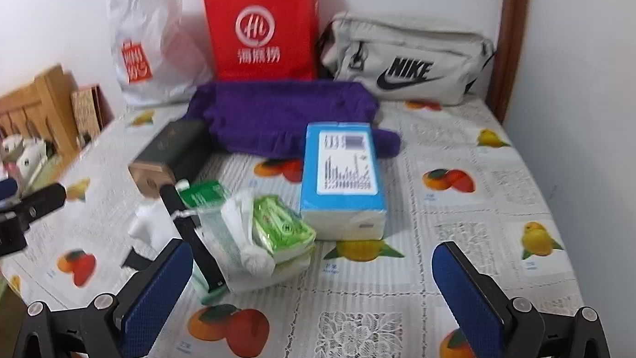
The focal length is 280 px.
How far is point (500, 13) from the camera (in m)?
0.546
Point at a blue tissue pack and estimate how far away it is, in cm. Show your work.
Location: (341, 201)
Edge pixels: (302, 181), (380, 181)
Size in pixels = 380 - 302 = 78 px
Actual size ~ 8.6 cm
Depth = focal length * actual size / size in pixels = 280 * 8.6 / 78 = 30.9 cm
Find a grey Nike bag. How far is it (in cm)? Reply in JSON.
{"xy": [402, 58], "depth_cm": 52.2}
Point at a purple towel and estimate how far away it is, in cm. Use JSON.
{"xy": [262, 118], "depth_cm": 52.4}
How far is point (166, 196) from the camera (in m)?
0.294
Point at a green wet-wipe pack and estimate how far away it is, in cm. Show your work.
Location: (280, 230)
Edge pixels: (253, 208), (303, 253)
Size in pixels = sqrt((303 - 253)**2 + (253 - 208)**2) = 67 px
Actual size ~ 6.6 cm
Depth = focal length * actual size / size in pixels = 280 * 6.6 / 67 = 27.6 cm
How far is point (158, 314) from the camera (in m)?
0.072
